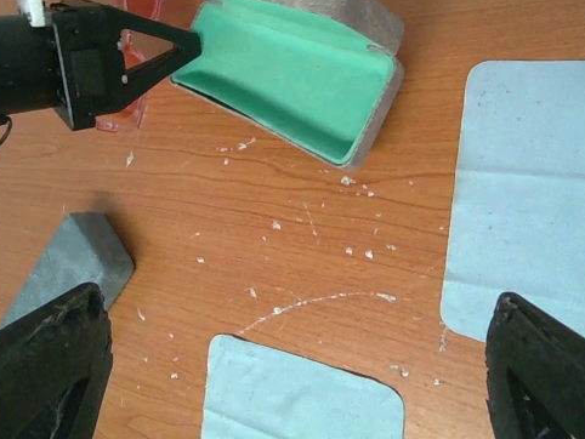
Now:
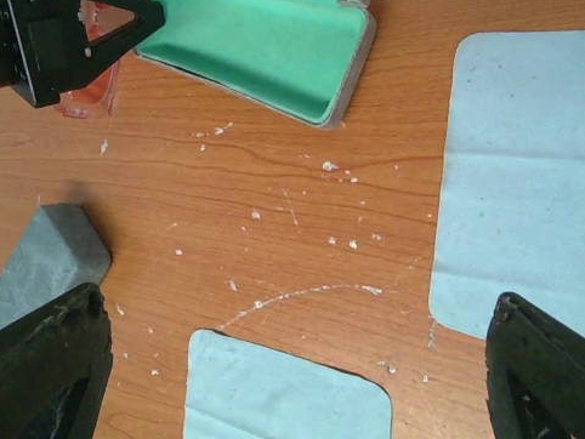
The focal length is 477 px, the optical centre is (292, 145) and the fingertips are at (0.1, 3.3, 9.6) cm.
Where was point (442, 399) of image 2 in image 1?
[452, 401]
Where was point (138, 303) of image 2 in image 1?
[160, 309]
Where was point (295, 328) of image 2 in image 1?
[312, 333]
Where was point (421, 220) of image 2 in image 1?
[434, 232]
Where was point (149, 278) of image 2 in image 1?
[171, 285]
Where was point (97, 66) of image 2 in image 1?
[133, 92]
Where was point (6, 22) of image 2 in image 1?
[52, 50]
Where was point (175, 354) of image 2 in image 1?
[195, 358]
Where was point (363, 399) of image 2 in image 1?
[376, 401]
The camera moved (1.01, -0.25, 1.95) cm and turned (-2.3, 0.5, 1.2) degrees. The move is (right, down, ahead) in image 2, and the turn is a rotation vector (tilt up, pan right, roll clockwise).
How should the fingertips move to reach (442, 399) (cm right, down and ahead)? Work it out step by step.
In image 1: (452, 401)
Lens distortion: small
Corrected for the turn = (452, 401) rotated by (2.3, -0.5, -1.2) degrees = (449, 373)
Shift in y = 373 - 399 = -26 px
Pixels from centre = 373 - 145 = 228 px
Depth = (focal length * move down - pixels from centre * move ahead) / shift = (477 * (-0.25) - 228 * 1.95) / (-26) = (-119.25 - 444.6) / (-26) = -563.85 / (-26) = 21.7 cm
Right of the camera ≈ 6.9 cm
Down from the camera ≈ 11.7 cm
From the fingertips = (right, down, depth) - fingertips = (6.9, 11.7, 21.7) - (0.1, 3.3, 9.6) = (6.8, 8.4, 12.1) cm
Would the fingertips close on that exact spot? no
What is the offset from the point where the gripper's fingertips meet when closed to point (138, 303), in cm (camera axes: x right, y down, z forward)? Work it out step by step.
In image 1: (160, 309)
Lens distortion: small
Corrected for the turn = (160, 309) rotated by (2.3, -0.5, -1.2) degrees = (160, 291)
Shift in x = 160 - 138 = 22 px
Pixels from centre = 160 - 292 = -132 px
Depth = (focal length * move right - pixels from centre * move ahead) / shift = (477 * 1.01 - (-132) * 1.95) / 22 = (481.77 - (-257.4)) / 22 = 739.17 / 22 = 33.6 cm
Right of the camera = (x - centre x) * depth / focal length = (138 - 292) * 33.6 / 477 = -10.8 cm
Down from the camera = (y - centre y) * depth / focal length = (303 - 145) * 33.6 / 477 = 11.1 cm
From the fingertips = (right, down, depth) - fingertips = (-10.8, 11.1, 33.6) - (0.1, 3.3, 9.6) = (-10.9, 7.8, 24.0) cm
Would the fingertips close on that exact spot? no
